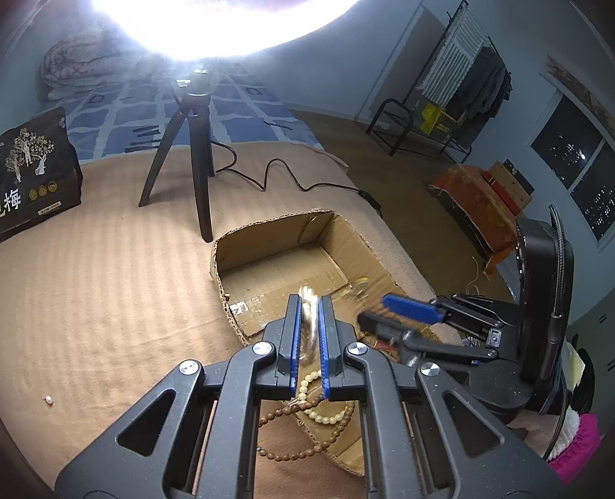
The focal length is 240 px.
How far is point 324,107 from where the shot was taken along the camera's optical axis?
1.669 metres

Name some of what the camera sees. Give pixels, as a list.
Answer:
- small white bead (49,399)
- pale bracelet (309,326)

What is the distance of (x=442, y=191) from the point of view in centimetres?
141.7

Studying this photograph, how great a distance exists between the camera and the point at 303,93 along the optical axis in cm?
148.9

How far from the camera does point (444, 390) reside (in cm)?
5.2

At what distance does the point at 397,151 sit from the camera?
174.7cm

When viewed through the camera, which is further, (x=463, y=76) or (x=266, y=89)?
(x=463, y=76)

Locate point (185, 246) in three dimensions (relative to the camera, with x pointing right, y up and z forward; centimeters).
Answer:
(-15.1, -0.5, 26.4)

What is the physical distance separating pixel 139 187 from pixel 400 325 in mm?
378

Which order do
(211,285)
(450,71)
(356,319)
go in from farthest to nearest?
(450,71), (356,319), (211,285)

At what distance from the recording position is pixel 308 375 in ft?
0.703

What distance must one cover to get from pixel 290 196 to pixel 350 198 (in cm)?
13.0

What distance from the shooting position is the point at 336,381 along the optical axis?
0.067 meters

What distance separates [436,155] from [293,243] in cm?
265.8

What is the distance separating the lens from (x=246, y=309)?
0.773 ft

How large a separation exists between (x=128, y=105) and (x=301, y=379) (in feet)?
2.496

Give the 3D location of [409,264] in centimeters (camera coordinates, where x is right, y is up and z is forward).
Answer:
(18.1, -4.0, 39.7)

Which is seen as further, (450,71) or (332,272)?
(450,71)
